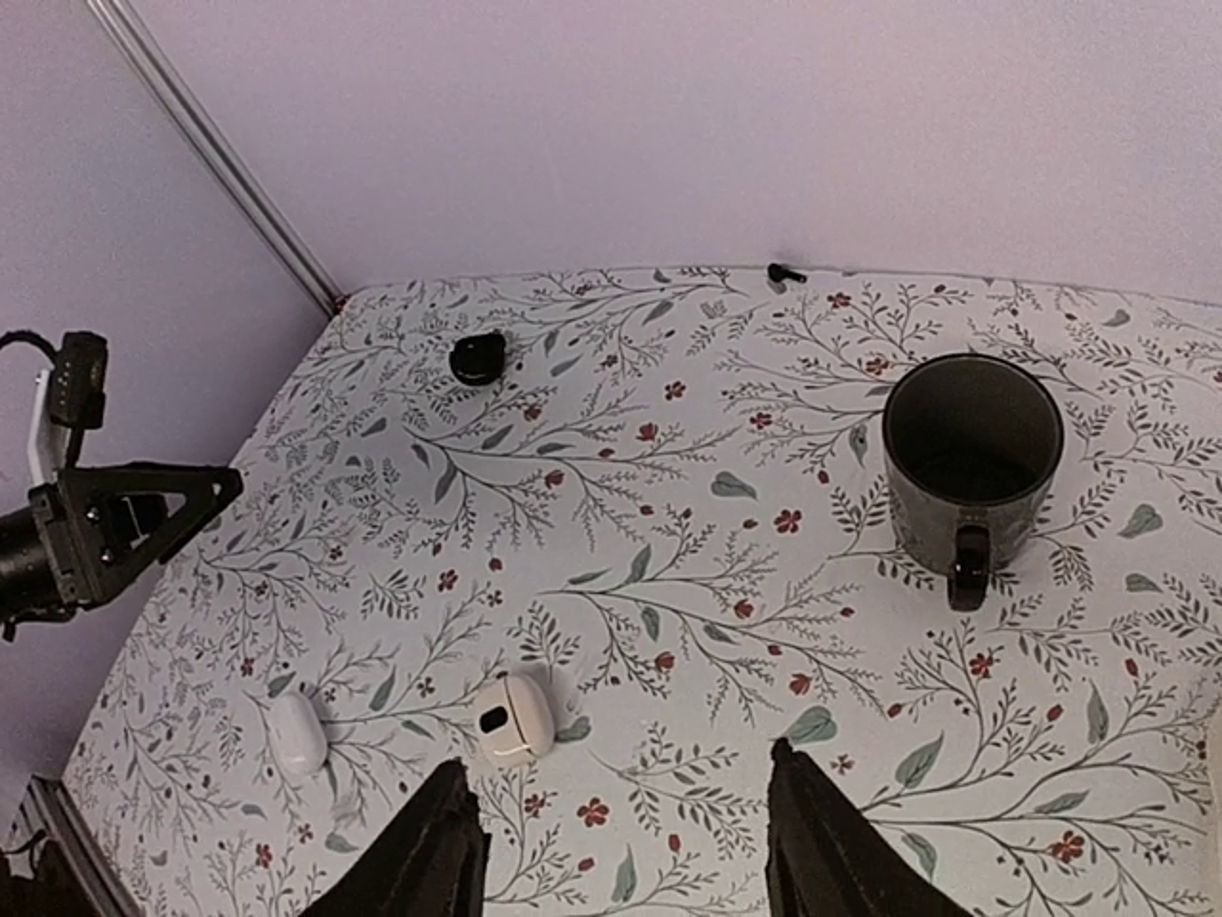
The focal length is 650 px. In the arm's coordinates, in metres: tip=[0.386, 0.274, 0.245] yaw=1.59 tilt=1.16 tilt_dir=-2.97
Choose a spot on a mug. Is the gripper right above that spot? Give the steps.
Mug: at (974, 430)
Spot straight below the gripper: (795, 856)
Error right in the image ≈ 0.138 m
Error up in the image ≈ 0.189 m
Image right, in the arm's axes = (cos(yaw), sin(yaw)) = (cos(1.59), sin(1.59)) = (-0.019, 1.000)
Image up, in the arm's axes = (-sin(yaw), cos(yaw)) = (-1.000, -0.019)
Move = error right × image right + error up × image up = 0.138 × (-0.019, 1.000) + 0.189 × (-1.000, -0.019) = (-0.192, 0.134) m
New position = tip + move = (0.386, 0.274) + (-0.192, 0.134) = (0.194, 0.408) m
Length of the move = √((-0.192)² + 0.134²) = 0.234 m
Lined up (within 0.02 m)? 0.234 ≥ 0.02, so no
